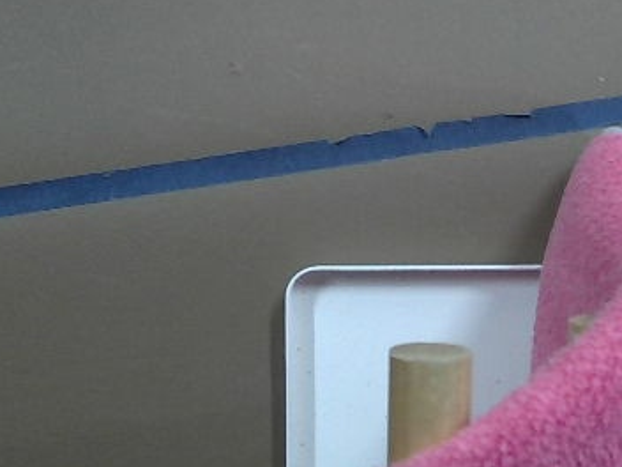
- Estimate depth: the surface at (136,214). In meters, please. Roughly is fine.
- ~0.29 m
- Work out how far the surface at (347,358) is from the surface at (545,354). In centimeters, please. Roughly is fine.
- ~7 cm
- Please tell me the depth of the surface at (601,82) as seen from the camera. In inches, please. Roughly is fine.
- ~11 in
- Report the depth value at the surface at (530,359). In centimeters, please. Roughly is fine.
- ~27 cm
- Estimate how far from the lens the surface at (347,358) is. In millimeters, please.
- ~284 mm
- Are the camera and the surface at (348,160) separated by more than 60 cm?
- nope
